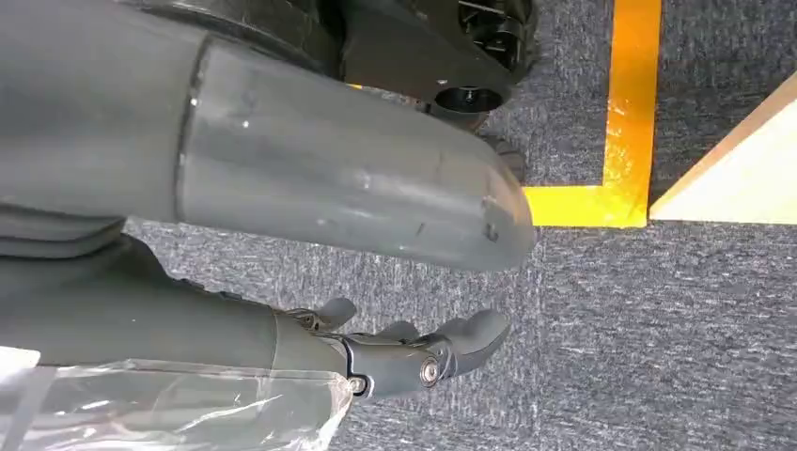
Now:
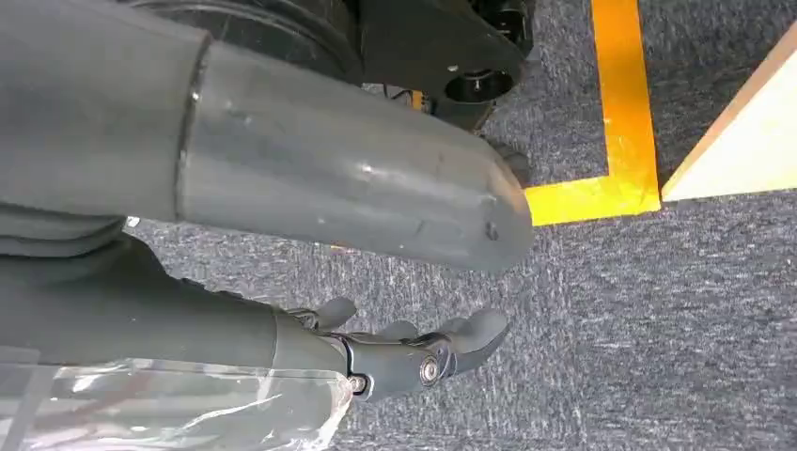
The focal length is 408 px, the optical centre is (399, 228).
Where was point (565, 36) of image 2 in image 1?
[582, 36]
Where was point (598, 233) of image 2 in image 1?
[582, 241]
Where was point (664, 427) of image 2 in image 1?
[611, 432]
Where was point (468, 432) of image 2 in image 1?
[430, 411]
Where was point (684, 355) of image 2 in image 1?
[643, 368]
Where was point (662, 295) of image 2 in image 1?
[632, 309]
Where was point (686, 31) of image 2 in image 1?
[704, 48]
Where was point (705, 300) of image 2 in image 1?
[672, 320]
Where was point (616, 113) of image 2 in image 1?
[619, 123]
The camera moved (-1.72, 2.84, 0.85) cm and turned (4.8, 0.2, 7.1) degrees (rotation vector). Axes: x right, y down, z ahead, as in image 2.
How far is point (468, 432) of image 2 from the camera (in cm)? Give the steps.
Match in image 1: (430, 411)
Lens distortion: small
Without the rotation = (430, 411) rotated by (-4.8, -0.2, -7.1) degrees = (455, 448)
Parallax in y = 448 − 432 = 16 px
Pixels from centre = 448 − 228 = 220 px
Depth = (focal length × move down − pixels from centre × move ahead) ÷ parallax = (408 × 2.84 − 220 × 0.85) ÷ 16 = (1158.72 − 187) ÷ 16 = 971.72 ÷ 16 = 60.7 cm
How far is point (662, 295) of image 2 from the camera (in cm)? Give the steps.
Match in image 1: (632, 309)
Lens distortion: small
Without the rotation = (632, 309) rotated by (-4.8, -0.2, -7.1) degrees = (645, 315)
Parallax in y = 315 − 295 = 20 px
Pixels from centre = 315 − 228 = 87 px
Depth = (focal length × move down − pixels from centre × move ahead) ÷ parallax = (408 × 2.84 − 87 × 0.85) ÷ 20 = (1158.72 − 73.95) ÷ 20 = 1084.77 ÷ 20 = 54.2 cm
